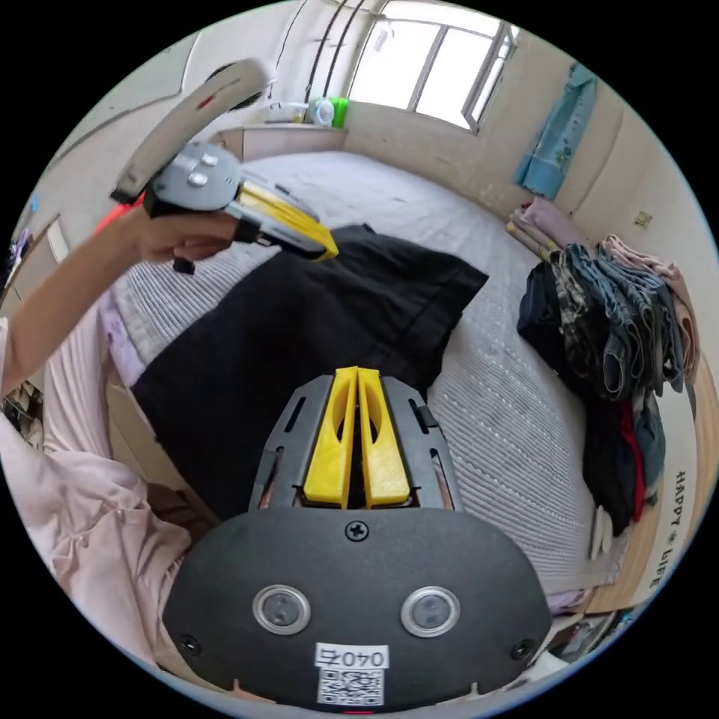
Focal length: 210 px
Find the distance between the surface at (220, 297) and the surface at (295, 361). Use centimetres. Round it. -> about 19 cm
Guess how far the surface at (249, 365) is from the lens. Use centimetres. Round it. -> about 19 cm
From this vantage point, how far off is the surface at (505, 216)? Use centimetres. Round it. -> about 117 cm
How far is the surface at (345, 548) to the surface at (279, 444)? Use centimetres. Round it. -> about 4 cm
